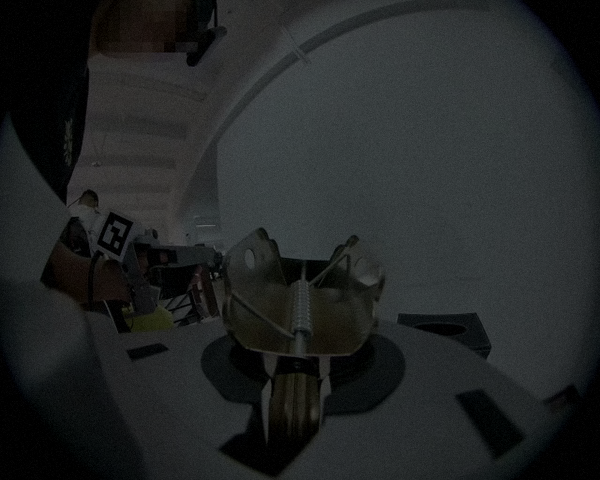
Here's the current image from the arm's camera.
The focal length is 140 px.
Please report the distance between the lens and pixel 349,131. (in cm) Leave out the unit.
41.1
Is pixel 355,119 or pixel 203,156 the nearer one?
pixel 355,119
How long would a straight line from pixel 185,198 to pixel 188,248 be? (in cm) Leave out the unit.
290.0
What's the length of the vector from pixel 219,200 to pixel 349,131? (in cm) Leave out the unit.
107.4
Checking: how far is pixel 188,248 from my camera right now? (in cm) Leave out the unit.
18.1
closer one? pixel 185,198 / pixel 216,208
pixel 185,198
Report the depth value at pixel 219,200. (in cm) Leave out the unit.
106.2
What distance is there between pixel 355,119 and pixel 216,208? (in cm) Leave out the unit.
511.1
